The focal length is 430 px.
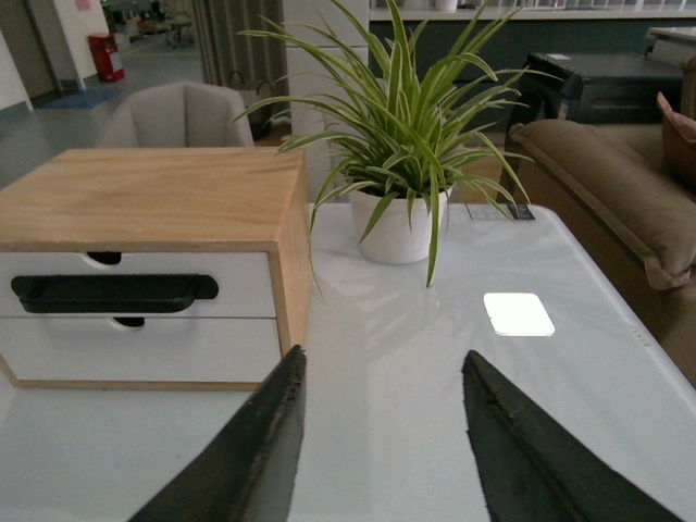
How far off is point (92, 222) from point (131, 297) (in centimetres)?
9.4

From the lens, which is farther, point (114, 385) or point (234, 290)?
point (114, 385)

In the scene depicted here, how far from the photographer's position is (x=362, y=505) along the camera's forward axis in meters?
0.41

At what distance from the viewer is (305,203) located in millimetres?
597

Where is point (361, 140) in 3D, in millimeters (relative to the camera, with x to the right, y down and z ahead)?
(20, -188, 650)

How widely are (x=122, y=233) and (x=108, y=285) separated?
0.172ft

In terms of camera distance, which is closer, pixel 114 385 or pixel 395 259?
pixel 114 385

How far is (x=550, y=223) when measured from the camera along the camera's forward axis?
2.945 feet

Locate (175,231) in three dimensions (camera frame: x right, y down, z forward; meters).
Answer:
(-0.165, -0.034, 0.413)

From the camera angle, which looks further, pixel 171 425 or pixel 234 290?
pixel 171 425

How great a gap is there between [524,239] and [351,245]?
0.34 meters

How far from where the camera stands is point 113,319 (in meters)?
0.46

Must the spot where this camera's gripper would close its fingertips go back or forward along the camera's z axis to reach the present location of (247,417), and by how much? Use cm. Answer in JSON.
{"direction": "back", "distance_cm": 2.6}

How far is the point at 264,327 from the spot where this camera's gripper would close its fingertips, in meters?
0.37

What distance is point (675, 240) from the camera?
3.138 ft

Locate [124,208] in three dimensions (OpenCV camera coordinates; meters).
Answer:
(-0.237, -0.061, 0.456)

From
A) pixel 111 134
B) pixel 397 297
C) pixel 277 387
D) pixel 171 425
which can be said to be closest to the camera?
pixel 277 387

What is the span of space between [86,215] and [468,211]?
732 mm

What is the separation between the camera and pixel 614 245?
112.8 cm

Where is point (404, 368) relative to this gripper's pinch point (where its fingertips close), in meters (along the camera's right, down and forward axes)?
(0.064, 0.109, 0.460)

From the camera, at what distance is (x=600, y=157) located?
1.32m

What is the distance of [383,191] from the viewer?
66.5cm

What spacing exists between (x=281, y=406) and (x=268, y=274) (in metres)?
0.34

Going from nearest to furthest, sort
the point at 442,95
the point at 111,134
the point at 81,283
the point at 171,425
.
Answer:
the point at 81,283 < the point at 171,425 < the point at 442,95 < the point at 111,134

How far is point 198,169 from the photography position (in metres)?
0.55

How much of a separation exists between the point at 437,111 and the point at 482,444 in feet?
1.98

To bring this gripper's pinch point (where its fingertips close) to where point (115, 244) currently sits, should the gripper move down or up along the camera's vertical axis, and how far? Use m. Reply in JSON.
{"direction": "up", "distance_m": 0.043}
